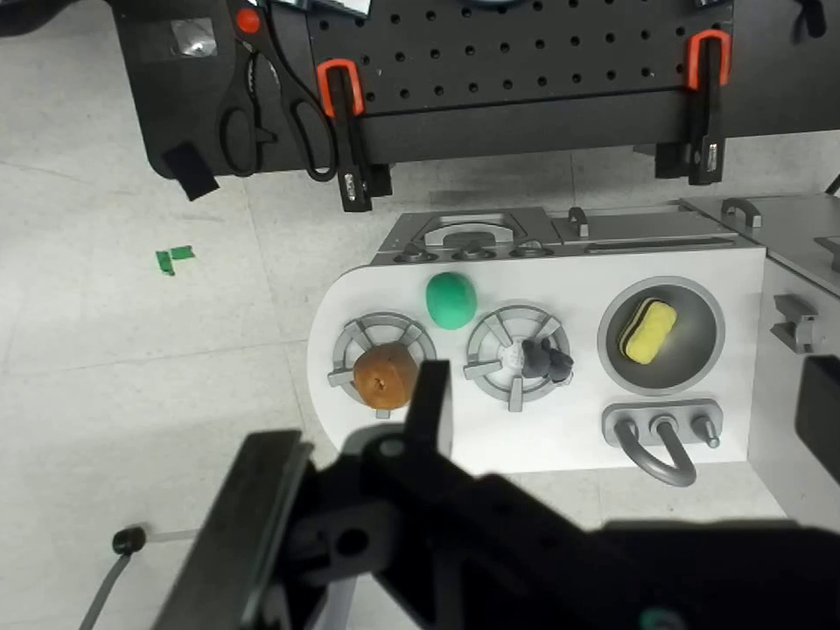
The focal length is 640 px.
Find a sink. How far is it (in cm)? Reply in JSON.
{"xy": [696, 338], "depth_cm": 84.0}
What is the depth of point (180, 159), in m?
0.522
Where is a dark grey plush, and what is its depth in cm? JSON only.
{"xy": [548, 360], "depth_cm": 82.0}
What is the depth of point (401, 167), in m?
1.231
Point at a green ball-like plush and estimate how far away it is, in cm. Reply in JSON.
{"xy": [451, 299], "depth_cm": 76.8}
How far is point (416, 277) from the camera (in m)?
0.812
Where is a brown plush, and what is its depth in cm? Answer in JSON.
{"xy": [386, 376], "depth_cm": 77.9}
